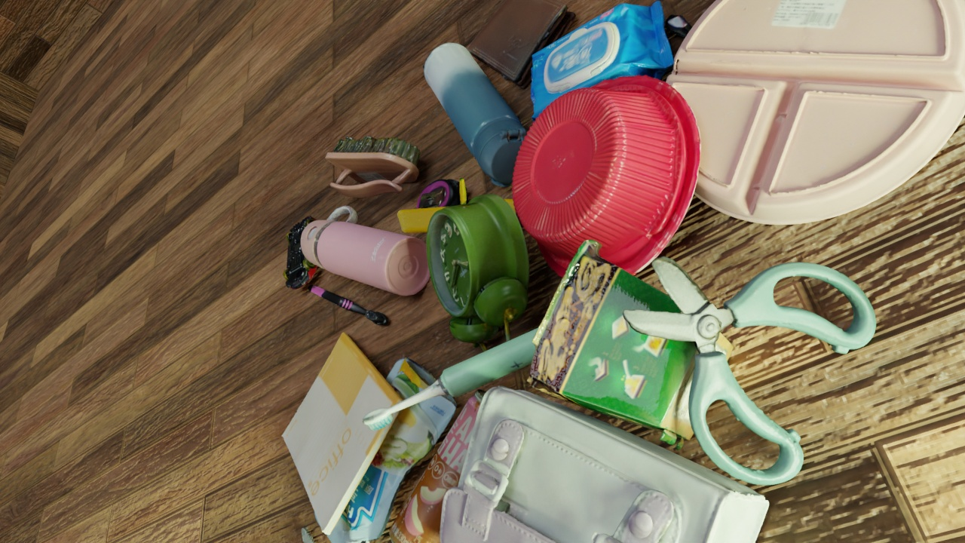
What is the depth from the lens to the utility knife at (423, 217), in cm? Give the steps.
Edge pixels: (399, 223), (515, 210)
Real size across the view ≈ 12.2 cm
Size in the image = √((515 - 399)² + (223 - 210)²) = 117 px
Focal length ≈ 690 px
Depth = focal length · real size / size in the image = 690 · 12.2 / 117 = 71.9 cm
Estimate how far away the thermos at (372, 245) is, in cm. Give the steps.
Edge pixels: (305, 224), (427, 281)
Real size across the view ≈ 15.9 cm
Size in the image = √((427 - 305)² + (281 - 224)²) = 135 px
Depth = focal length · real size / size in the image = 690 · 15.9 / 135 = 81.3 cm
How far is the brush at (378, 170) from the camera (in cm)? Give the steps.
Edge pixels: (324, 157), (419, 157)
Real size across the view ≈ 11.9 cm
Size in the image = 419 - 324 = 95 px
Depth = focal length · real size / size in the image = 690 · 11.9 / 95 = 86.4 cm
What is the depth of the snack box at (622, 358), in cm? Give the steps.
Edge pixels: (531, 364), (693, 433)
Real size across the view ≈ 12.9 cm
Size in the image = √((693 - 531)² + (433 - 364)²) = 176 px
Depth = focal length · real size / size in the image = 690 · 12.9 / 176 = 50.6 cm
